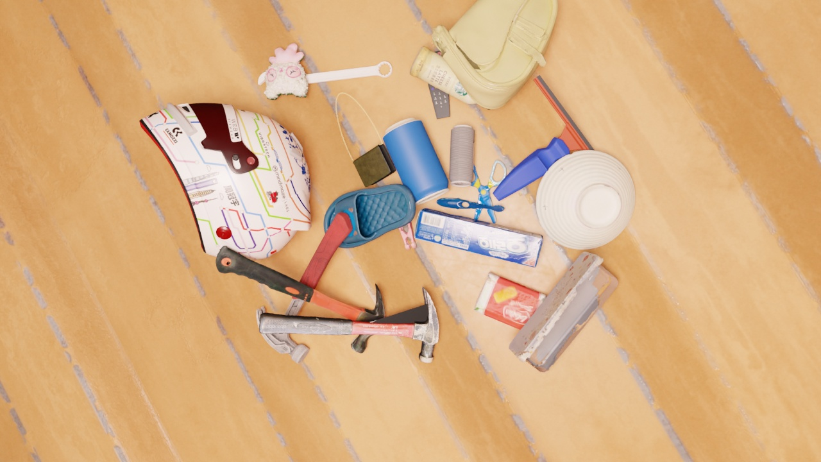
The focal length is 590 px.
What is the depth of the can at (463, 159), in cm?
107.2
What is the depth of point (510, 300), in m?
1.056
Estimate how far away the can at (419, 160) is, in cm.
107.9
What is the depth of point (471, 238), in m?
1.037
